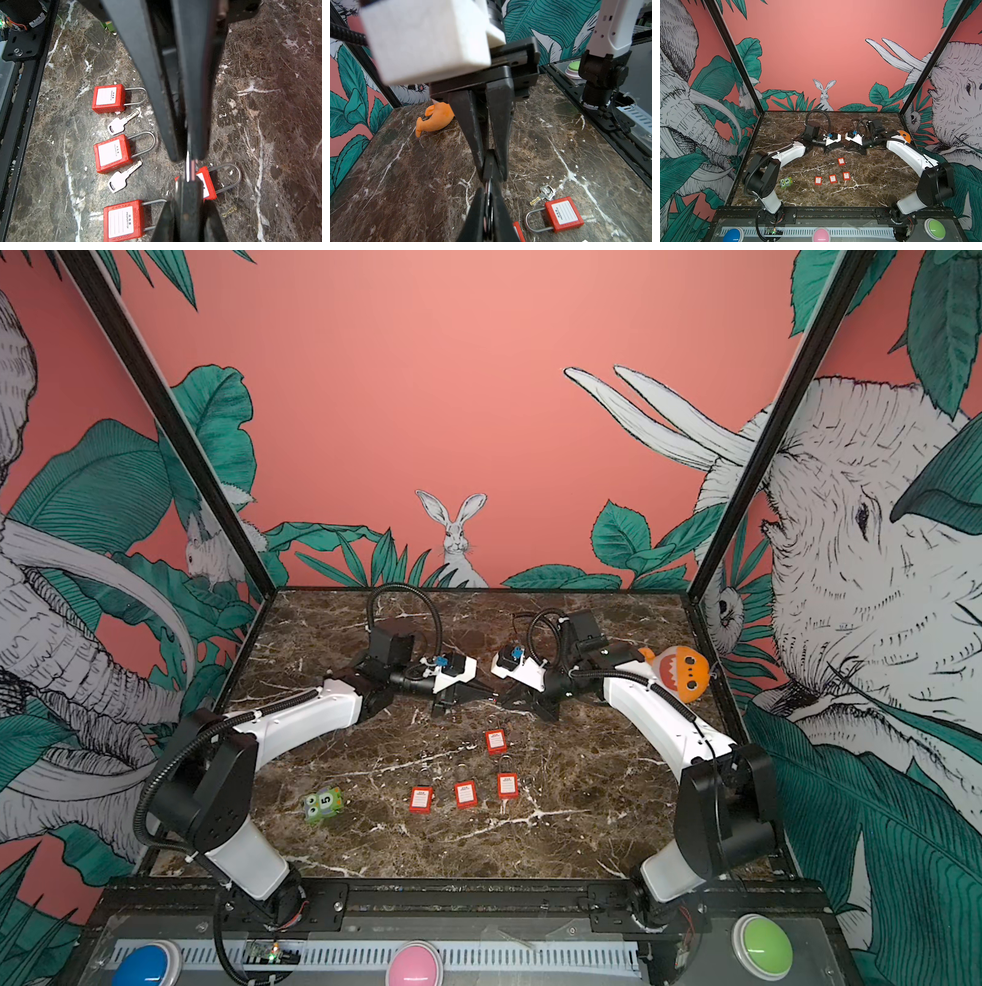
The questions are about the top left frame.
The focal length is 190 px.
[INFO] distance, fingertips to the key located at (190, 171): 3 centimetres
